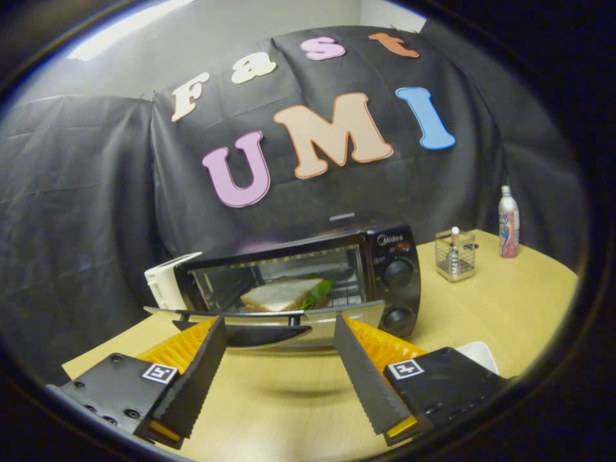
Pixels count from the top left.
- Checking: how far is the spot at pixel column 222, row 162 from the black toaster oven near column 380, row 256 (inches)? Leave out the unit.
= 30.9
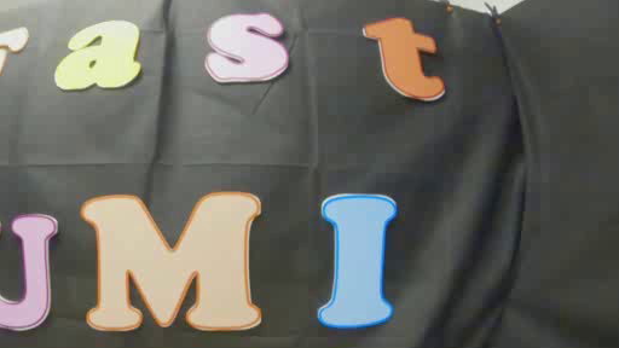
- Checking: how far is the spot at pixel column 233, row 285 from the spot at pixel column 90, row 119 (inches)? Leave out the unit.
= 20.8
